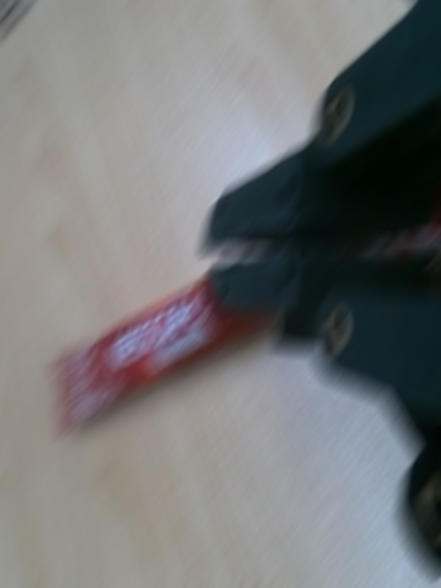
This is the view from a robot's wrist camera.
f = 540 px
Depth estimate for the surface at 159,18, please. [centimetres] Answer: approximately 18.6 cm
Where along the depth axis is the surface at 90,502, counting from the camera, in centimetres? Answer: approximately 16.9 cm
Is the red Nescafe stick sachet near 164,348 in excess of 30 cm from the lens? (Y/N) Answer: N
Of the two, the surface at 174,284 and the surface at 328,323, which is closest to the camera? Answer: the surface at 328,323
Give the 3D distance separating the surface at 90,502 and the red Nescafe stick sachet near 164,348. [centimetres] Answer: approximately 6.9 cm
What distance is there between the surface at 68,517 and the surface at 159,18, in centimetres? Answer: approximately 17.0 cm
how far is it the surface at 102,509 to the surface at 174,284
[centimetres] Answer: approximately 7.4 cm
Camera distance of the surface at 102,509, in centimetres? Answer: approximately 16.5 cm
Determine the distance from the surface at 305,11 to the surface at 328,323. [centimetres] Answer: approximately 11.3 cm
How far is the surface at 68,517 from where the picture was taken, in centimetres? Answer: approximately 17.4 cm
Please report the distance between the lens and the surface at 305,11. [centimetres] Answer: approximately 14.9 cm
